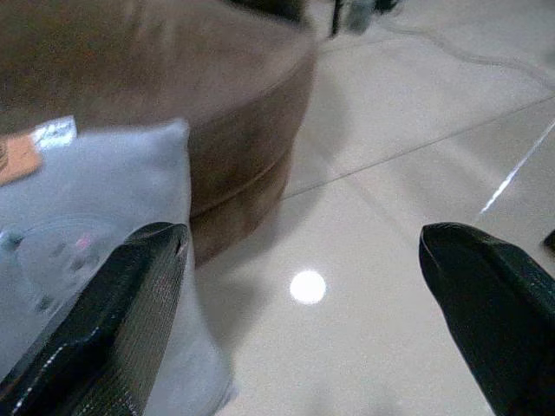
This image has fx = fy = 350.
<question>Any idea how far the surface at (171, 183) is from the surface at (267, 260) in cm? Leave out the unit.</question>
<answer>37.1</answer>
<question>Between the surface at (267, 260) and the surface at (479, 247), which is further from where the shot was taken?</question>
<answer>surface at (267, 260)</answer>
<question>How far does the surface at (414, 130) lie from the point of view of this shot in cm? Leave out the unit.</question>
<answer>90.4</answer>
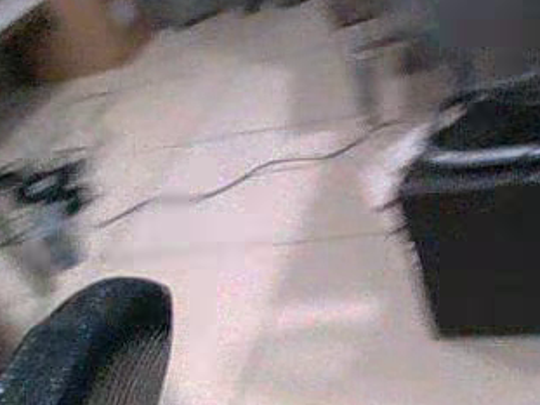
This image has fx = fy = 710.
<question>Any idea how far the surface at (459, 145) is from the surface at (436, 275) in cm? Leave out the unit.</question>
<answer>21.1</answer>
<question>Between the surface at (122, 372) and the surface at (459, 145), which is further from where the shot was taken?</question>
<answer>surface at (459, 145)</answer>
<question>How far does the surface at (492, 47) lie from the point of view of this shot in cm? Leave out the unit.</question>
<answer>94.5</answer>
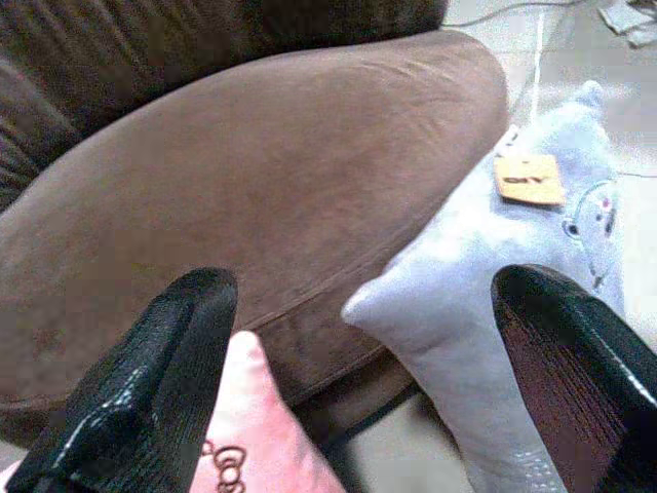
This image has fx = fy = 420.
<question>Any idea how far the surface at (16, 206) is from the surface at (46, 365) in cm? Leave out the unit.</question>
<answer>26.7</answer>
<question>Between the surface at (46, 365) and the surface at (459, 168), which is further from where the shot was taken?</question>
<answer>surface at (459, 168)</answer>
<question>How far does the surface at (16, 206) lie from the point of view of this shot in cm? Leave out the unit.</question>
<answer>48.8</answer>
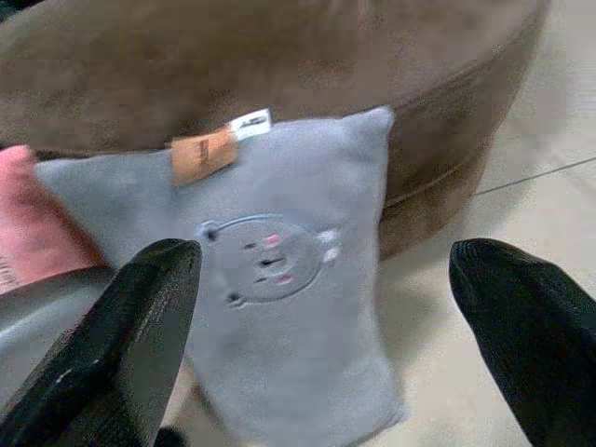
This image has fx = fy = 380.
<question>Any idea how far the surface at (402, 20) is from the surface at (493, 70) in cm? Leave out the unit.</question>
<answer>10.4</answer>
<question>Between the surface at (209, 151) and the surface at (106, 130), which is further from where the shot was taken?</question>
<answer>surface at (106, 130)</answer>
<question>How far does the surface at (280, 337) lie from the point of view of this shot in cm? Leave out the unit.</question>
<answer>29.3</answer>
